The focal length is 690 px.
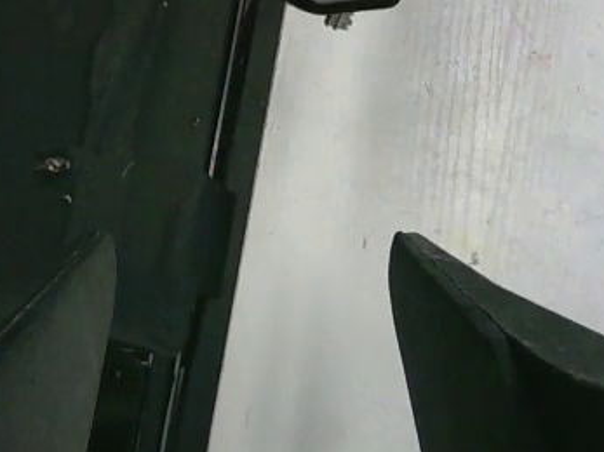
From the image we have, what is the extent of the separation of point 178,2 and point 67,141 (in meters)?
0.090

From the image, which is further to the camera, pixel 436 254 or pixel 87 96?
pixel 87 96

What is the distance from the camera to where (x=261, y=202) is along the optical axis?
331 mm

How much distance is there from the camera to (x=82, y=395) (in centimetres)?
12.6

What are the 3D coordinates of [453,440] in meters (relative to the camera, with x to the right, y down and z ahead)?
(0.023, 0.032, 0.108)

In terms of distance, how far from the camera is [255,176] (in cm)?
33.3

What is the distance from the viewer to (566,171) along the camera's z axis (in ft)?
1.059

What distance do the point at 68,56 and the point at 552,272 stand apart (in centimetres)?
25.7

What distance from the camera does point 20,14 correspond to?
34.1 cm

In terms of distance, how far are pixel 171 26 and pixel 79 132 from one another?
71 millimetres

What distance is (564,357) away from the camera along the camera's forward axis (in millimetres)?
82

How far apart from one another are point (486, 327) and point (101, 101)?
0.284 meters

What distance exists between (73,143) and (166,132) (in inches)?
1.86

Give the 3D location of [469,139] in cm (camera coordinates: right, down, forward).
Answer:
(7.9, -4.1, 32.6)

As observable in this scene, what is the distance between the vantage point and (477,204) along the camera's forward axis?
0.325 meters

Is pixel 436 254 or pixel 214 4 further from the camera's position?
pixel 214 4

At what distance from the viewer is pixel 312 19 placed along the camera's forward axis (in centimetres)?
33.4

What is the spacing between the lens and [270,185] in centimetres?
33.2

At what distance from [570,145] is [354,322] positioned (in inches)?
5.12

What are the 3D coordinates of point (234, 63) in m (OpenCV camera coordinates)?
(-0.034, -0.082, 0.337)
